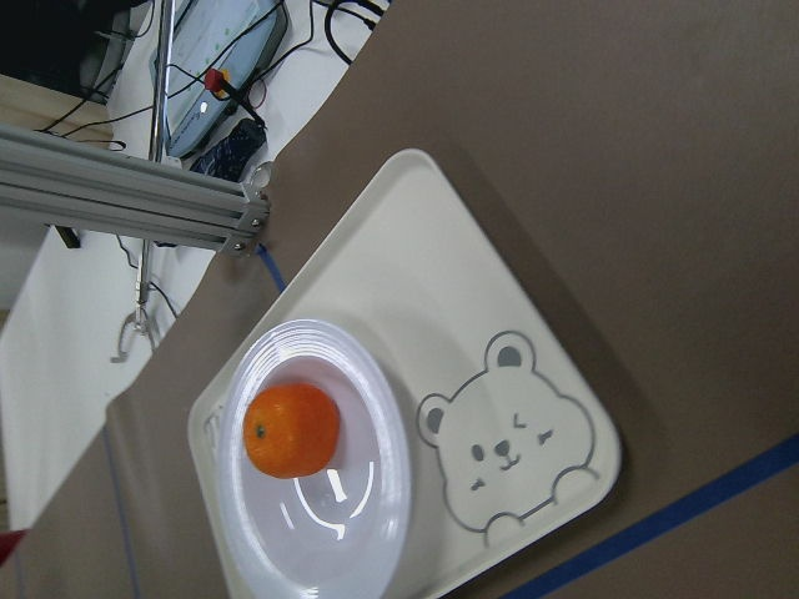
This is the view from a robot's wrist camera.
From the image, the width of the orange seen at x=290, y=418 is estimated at 7.1 cm.
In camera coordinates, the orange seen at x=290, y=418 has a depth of 41.7 cm.
